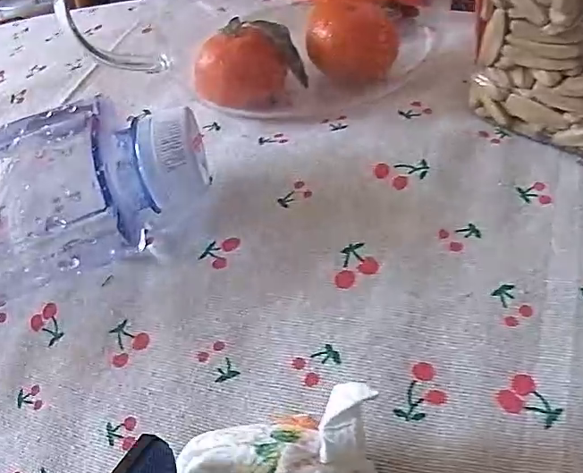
Prompt: How far is the spot at (113, 225) from where the picture was taken?
Response: Approximately 18.0 centimeters.

Prompt: Tell me which of the spot at (212, 168) and the spot at (283, 303) is more distant from the lens.
Response: The spot at (212, 168).

Prompt: Let me know the depth of the spot at (452, 101).
Response: Approximately 21.8 centimeters.

Prompt: Range to the spot at (423, 192)?
Response: Approximately 18.7 centimeters.

Prompt: How far does the spot at (92, 187) lie from the point of view of this shot?
Response: Approximately 17.0 centimeters.

Prompt: How far back from the lens is the spot at (205, 230)?
Response: Approximately 19.5 centimeters.

